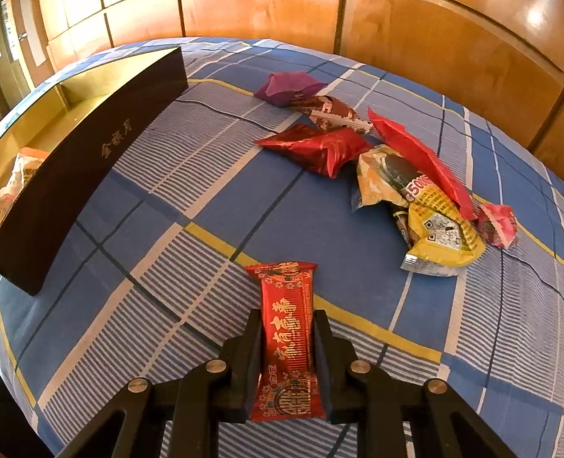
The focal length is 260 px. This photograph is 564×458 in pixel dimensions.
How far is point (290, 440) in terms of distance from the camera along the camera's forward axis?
8.5cm

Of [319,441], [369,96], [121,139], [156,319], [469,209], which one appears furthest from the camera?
[369,96]

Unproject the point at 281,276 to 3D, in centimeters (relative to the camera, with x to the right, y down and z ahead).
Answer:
(0.0, 2.1, 11.4)

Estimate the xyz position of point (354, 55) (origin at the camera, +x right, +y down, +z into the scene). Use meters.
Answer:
(0.120, -0.301, 0.356)

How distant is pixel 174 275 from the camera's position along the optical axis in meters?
0.129

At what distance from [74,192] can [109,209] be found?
3.2 cm

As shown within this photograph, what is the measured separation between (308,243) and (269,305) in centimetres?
5.0

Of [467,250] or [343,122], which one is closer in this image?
[467,250]

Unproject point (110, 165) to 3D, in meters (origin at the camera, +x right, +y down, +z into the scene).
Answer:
(-0.139, -0.054, 0.171)

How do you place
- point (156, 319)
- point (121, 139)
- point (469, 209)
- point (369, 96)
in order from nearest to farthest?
1. point (156, 319)
2. point (469, 209)
3. point (121, 139)
4. point (369, 96)

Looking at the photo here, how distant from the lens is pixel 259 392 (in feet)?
0.296

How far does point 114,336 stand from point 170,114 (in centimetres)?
20.3

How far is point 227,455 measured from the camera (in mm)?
79

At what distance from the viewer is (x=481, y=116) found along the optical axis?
11.85 inches

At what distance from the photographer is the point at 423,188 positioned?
0.140 m

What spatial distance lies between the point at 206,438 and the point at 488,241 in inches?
8.28

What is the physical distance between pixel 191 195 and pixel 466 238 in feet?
0.574

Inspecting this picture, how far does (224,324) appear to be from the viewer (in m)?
0.116

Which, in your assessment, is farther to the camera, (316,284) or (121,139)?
(121,139)

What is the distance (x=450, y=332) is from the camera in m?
0.115

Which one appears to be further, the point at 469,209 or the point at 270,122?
the point at 270,122

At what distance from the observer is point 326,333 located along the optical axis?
93mm

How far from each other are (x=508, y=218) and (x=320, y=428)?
7.35 inches
